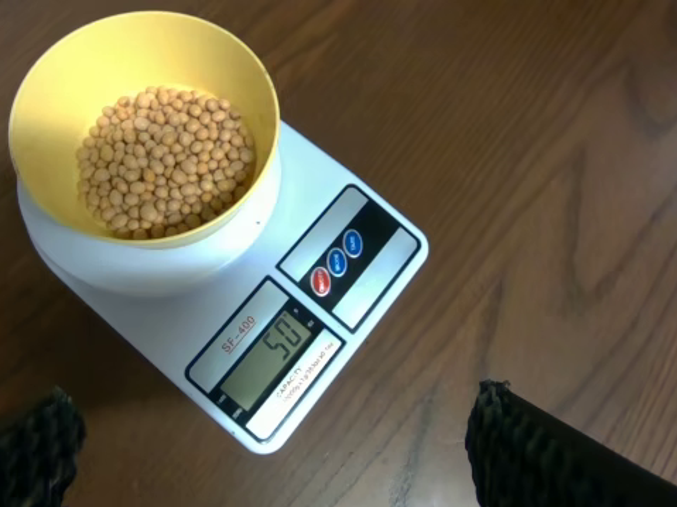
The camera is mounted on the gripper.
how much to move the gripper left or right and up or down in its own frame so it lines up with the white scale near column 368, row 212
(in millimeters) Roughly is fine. 51 millimetres to the right; 22 millimetres down
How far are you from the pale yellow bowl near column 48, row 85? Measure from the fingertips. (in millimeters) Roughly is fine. around 198 millimetres
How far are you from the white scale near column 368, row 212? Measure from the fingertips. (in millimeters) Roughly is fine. around 185 millimetres
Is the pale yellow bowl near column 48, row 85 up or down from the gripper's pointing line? up
